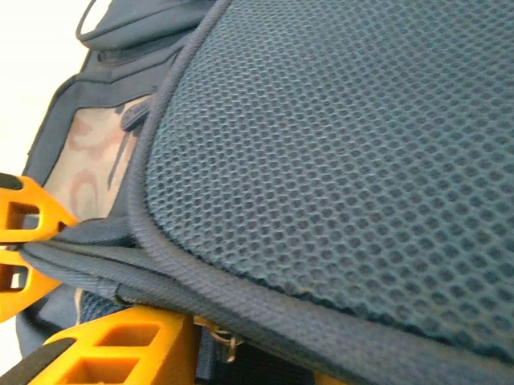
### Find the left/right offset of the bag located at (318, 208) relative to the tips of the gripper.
Something like 1.3 centimetres right.

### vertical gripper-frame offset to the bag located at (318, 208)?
The bag located at (318, 208) is 4.0 centimetres up.

